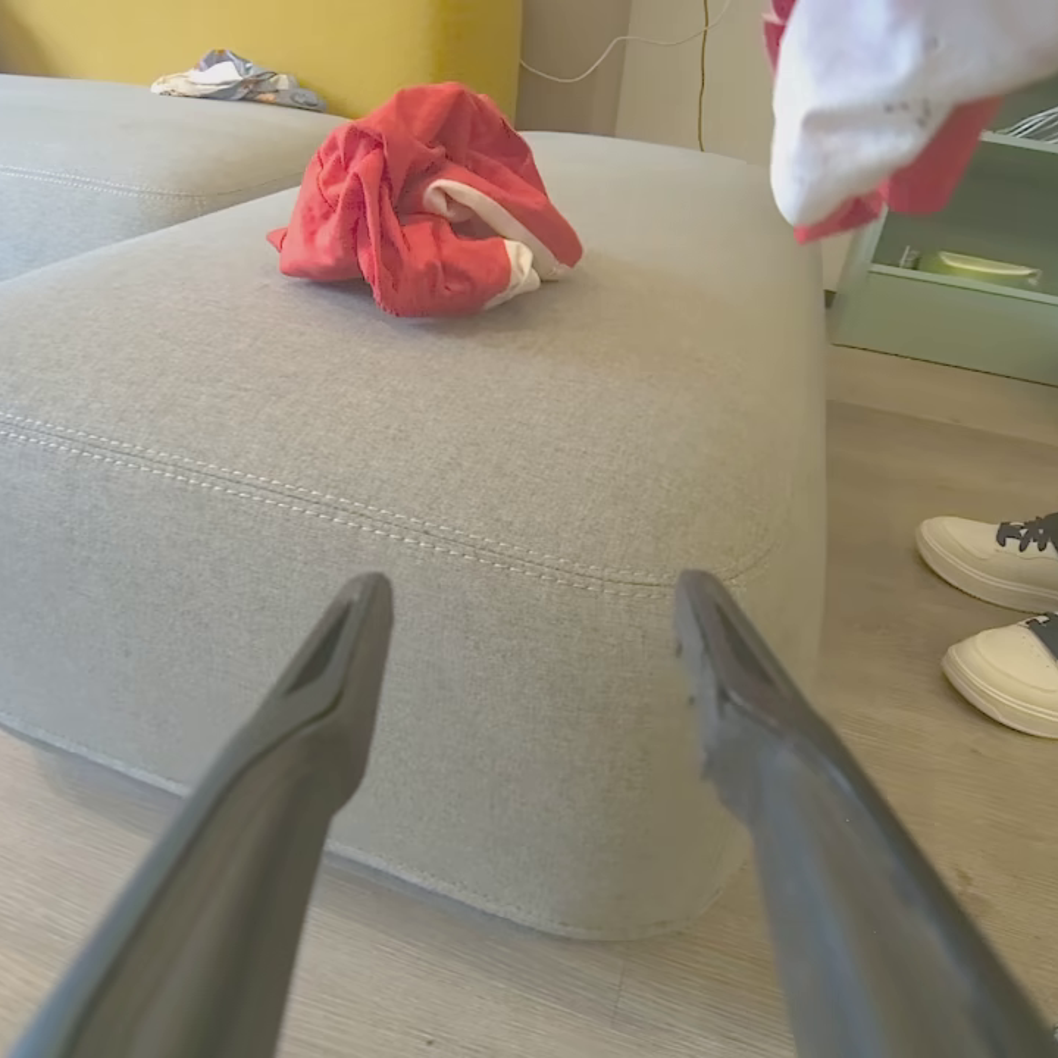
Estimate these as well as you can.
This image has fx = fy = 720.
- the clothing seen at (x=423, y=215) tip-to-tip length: 15.2 centimeters.
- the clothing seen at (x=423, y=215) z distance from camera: 37.9 centimeters.
